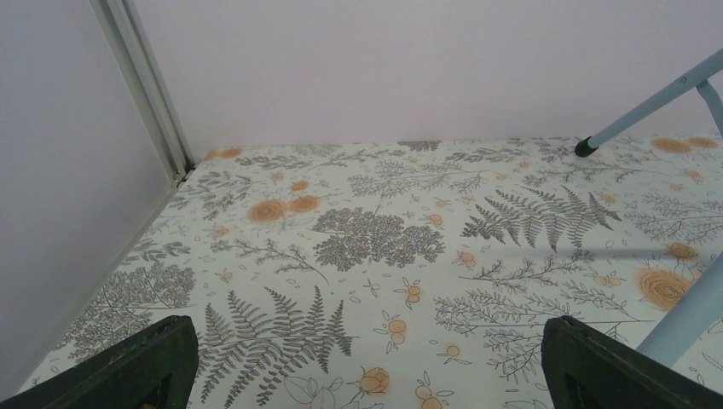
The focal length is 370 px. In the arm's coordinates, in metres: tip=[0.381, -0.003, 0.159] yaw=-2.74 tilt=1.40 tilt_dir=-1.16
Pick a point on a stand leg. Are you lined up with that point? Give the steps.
Stand leg: at (696, 310)
Going straight down, the gripper lands: below the picture
Offset right in the picture ≈ 0.138 m
Offset up in the picture ≈ 0.046 m
Picture right, in the arm's axes = (cos(yaw), sin(yaw)) = (cos(-2.74), sin(-2.74)) = (-0.920, -0.391)
Picture up, in the arm's axes = (-sin(yaw), cos(yaw)) = (0.391, -0.920)
Move = offset right × picture right + offset up × picture up = 0.138 × (-0.920, -0.391) + 0.046 × (0.391, -0.920) = (-0.109, -0.096) m
Target = tip + move = (0.381, -0.003) + (-0.109, -0.096) = (0.272, -0.099) m
Length of the move = √((-0.109)² + (-0.096)²) = 0.145 m
Lined up (within 0.02 m)? 0.145 ≥ 0.02, so no
